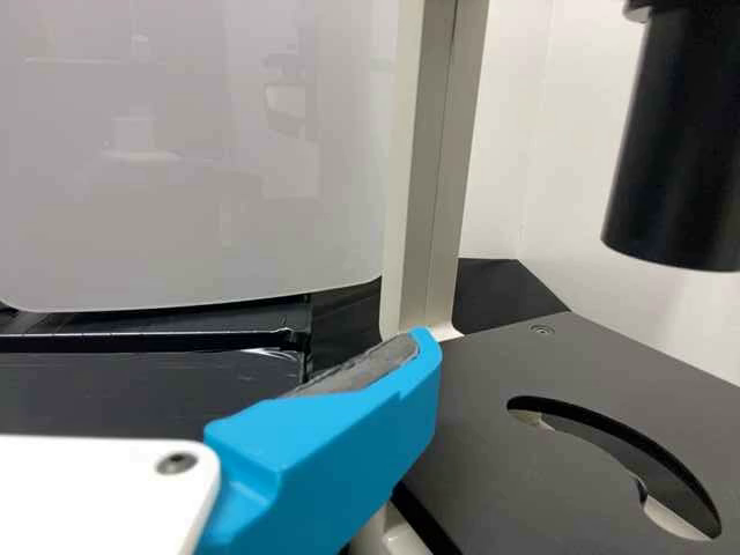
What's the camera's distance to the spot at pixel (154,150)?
approximately 0.309 meters
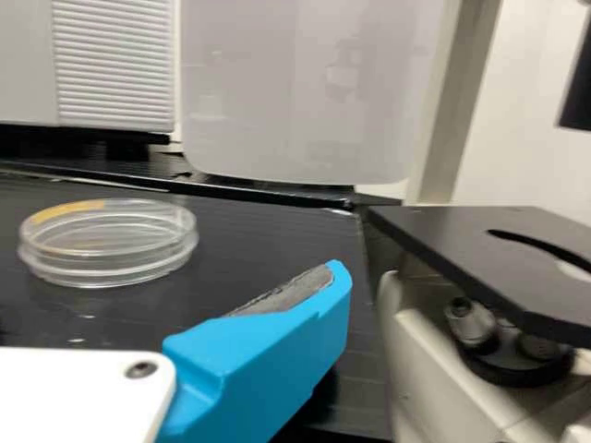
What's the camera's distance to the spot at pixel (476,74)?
approximately 0.337 meters
